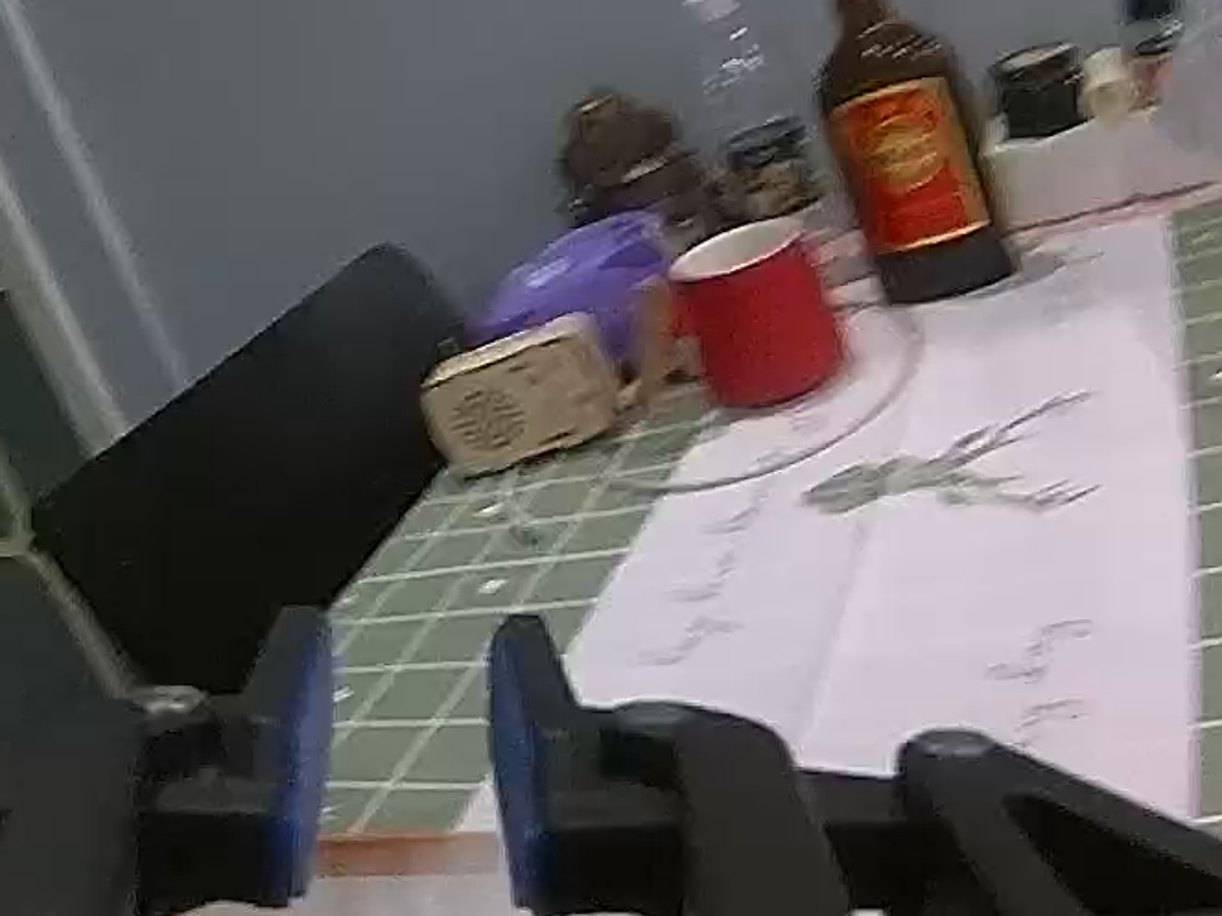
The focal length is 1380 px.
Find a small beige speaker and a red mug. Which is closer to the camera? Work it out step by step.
Small beige speaker: at (520, 397), depth ~ 84.6 cm
Red mug: at (758, 312), depth ~ 76.3 cm
Depths: 76.3 < 84.6
Closer to the camera: red mug
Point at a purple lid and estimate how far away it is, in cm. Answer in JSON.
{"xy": [585, 266], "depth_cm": 86.9}
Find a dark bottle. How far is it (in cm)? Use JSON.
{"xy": [913, 128], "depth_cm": 78.8}
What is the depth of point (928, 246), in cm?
81.0
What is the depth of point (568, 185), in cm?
100.9
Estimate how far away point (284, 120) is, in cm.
118.7
